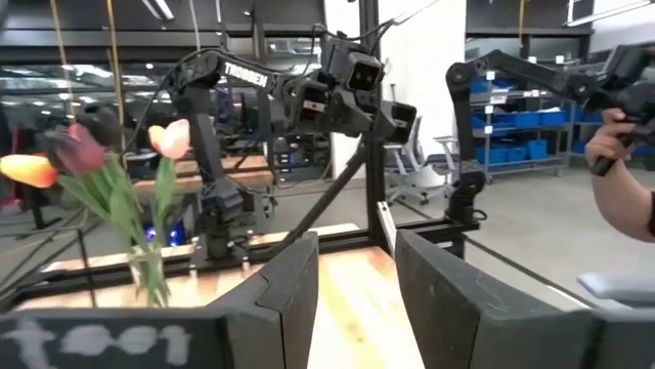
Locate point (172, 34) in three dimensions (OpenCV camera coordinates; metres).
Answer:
(-1.914, -1.864, 4.002)

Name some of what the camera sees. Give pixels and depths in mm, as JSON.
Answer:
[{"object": "table", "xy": [353, 308], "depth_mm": 541}]

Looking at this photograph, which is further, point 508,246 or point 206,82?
point 508,246

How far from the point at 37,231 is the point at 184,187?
9.495 ft

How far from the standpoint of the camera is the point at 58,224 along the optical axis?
12.152 ft

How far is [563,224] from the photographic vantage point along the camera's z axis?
313.1 centimetres

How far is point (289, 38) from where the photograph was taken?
457.4 cm

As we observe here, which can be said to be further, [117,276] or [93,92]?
[93,92]

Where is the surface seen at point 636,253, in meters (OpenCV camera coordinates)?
(2.307, 0.497, 2.469)

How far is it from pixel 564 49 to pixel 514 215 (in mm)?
3143

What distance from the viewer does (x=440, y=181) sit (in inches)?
164.66

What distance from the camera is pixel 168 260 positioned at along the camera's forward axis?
2.416 feet

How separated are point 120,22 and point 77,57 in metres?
0.648

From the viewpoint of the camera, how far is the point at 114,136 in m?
0.360

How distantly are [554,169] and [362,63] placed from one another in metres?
5.874

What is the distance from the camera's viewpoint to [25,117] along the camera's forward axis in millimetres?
3811

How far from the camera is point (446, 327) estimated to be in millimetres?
71

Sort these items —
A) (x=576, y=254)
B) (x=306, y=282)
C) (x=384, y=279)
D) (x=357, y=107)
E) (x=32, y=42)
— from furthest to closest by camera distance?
(x=32, y=42)
(x=576, y=254)
(x=384, y=279)
(x=357, y=107)
(x=306, y=282)
